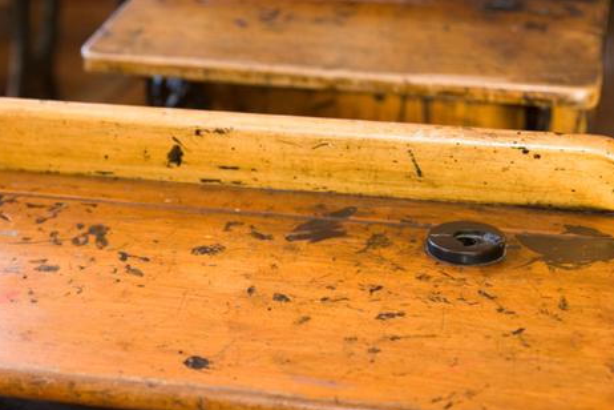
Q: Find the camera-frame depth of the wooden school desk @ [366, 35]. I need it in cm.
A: 153.4 cm.
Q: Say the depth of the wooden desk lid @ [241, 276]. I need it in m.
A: 1.072 m.
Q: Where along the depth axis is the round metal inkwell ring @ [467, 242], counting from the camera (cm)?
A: 109.7 cm.
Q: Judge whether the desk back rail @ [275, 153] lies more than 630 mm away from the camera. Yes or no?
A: Yes.
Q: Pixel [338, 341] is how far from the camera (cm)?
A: 99.8 cm.
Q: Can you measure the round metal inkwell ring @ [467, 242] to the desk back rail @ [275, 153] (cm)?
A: 16.5 cm.
